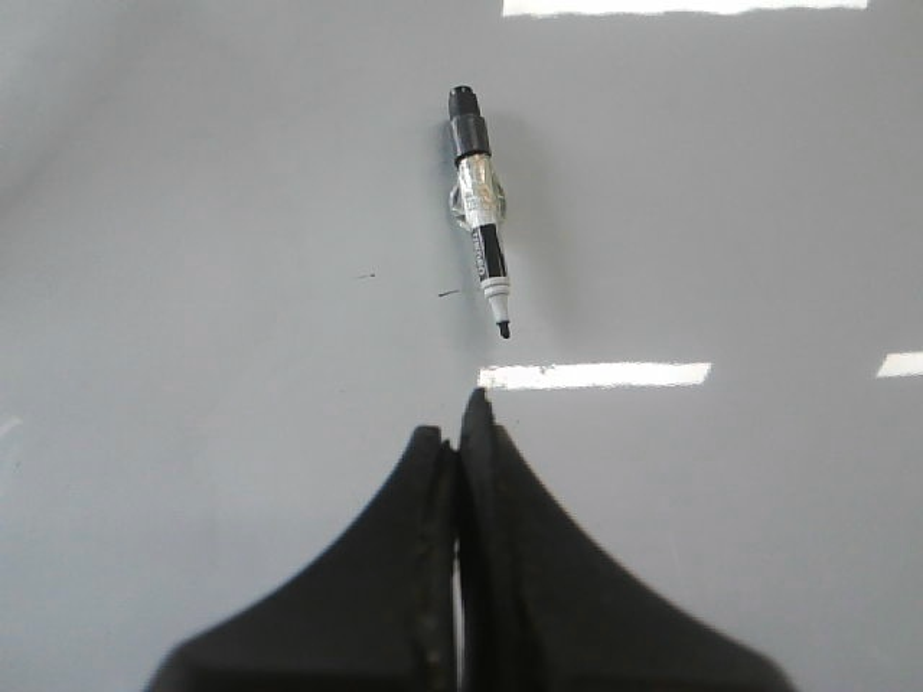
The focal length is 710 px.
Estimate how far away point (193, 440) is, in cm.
35.8
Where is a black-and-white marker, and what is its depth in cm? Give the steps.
Pixel: (483, 232)
Opposite edges: (450, 92), (510, 333)
Apparent span = sqrt((510 - 450)**2 + (333 - 92)**2) = 248 px
Actual span ~ 13.1 cm
Depth = focal length * actual span / apparent span = 710 * 13.1 / 248 = 37.5 cm
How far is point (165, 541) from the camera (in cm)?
34.9
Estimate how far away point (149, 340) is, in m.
0.37
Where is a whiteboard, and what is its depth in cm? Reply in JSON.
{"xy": [189, 216], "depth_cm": 37.9}
